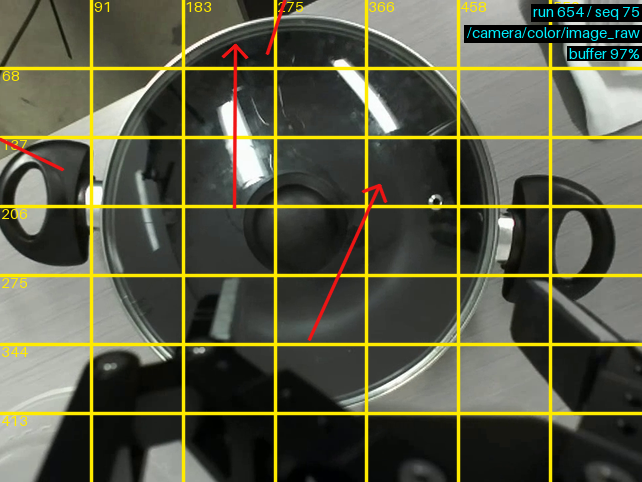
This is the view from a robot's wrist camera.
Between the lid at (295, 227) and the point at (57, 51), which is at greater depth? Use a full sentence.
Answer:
Of the pair the lid at (295, 227) and the point at (57, 51), the one farther out is the point at (57, 51).
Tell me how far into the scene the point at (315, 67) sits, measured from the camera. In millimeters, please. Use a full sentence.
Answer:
The point at (315, 67) sits 310 mm from the camera.
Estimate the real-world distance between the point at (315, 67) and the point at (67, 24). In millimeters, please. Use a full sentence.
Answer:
The straight-line distance between the point at (315, 67) and the point at (67, 24) is 1314 mm.
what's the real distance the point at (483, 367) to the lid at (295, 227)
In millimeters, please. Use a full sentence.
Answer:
Measured in 3D, the distance from the point at (483, 367) to the lid at (295, 227) is 255 mm.
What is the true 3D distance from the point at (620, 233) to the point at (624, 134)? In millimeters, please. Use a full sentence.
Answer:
The direct distance between the point at (620, 233) and the point at (624, 134) works out to 81 mm.
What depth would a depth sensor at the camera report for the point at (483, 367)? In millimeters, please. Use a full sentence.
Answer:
The distance from the camera to the point at (483, 367) is 436 mm.
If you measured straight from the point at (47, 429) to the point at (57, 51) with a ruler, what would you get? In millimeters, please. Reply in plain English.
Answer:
Straight-line distance, the point at (47, 429) to the point at (57, 51): 1252 mm.
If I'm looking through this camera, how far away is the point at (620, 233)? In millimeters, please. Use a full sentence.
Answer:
The camera sees the point at (620, 233) at a depth of 428 mm.
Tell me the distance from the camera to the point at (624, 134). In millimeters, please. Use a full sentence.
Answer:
From the viewpoint of this photo, the point at (624, 134) is 421 mm away.
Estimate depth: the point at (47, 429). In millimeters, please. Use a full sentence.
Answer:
From the viewpoint of this photo, the point at (47, 429) is 401 mm away.
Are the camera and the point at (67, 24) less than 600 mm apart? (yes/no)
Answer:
No.
